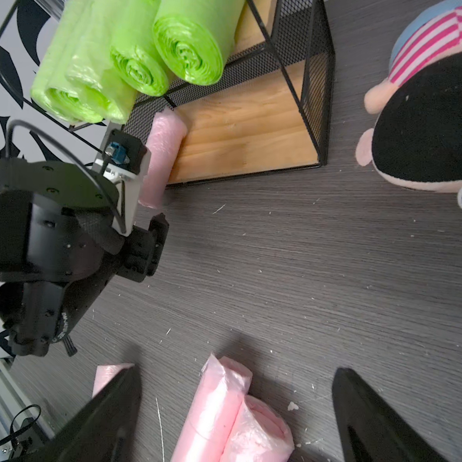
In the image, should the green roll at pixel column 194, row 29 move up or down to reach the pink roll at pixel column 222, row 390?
Down.
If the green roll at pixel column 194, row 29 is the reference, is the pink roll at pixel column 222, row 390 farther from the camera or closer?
Farther.
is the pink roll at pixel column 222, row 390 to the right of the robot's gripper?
No.
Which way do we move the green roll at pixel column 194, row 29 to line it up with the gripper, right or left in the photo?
Right.
